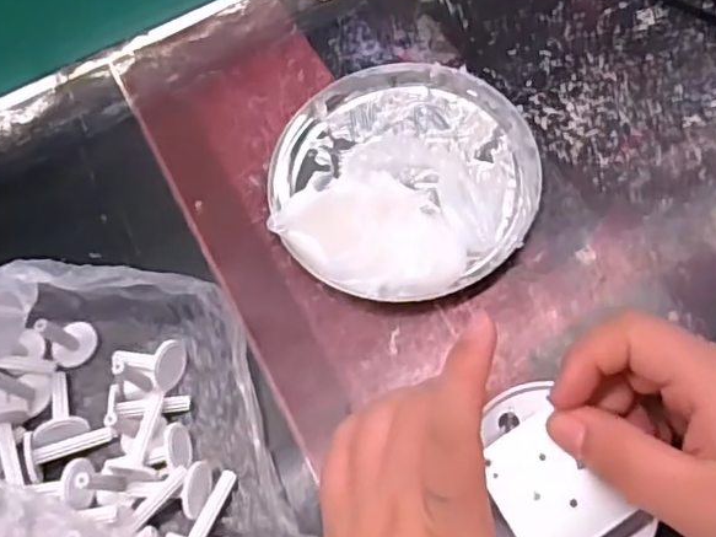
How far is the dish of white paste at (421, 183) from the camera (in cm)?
34.1
